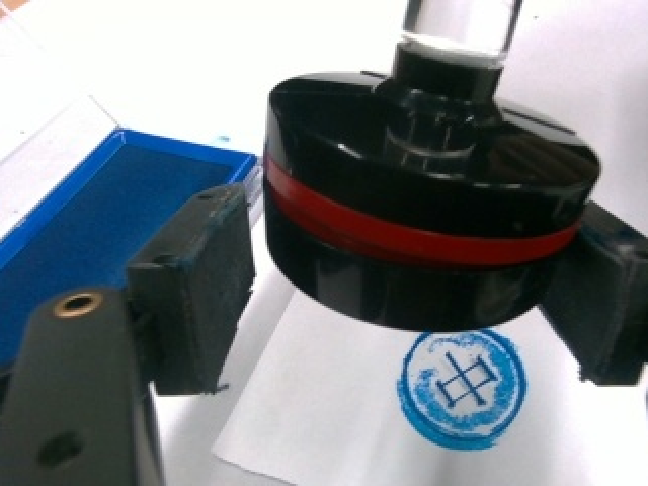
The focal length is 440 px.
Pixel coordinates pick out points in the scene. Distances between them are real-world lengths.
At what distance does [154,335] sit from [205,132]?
193mm

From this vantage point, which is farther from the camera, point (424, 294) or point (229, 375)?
point (229, 375)

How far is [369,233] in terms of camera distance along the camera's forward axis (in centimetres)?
7.2

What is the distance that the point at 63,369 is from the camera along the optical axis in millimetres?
60

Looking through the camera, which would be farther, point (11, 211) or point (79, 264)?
point (11, 211)

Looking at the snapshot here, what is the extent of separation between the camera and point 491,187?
0.216 ft

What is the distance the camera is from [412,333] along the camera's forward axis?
15.7cm

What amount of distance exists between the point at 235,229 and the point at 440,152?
1.84 inches

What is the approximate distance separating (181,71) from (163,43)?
0.047 m

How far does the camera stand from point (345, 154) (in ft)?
0.229

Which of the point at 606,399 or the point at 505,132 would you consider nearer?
the point at 505,132

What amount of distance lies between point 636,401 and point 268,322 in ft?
0.419

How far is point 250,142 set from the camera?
23.7 centimetres

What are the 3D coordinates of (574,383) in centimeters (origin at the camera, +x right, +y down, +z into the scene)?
(8.2, 4.6, 13.6)

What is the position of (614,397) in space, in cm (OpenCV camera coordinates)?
(9.2, 4.9, 13.1)

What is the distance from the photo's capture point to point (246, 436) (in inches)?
5.78

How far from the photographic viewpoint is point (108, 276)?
180 mm

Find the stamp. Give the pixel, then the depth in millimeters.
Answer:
(430, 217), 68 millimeters
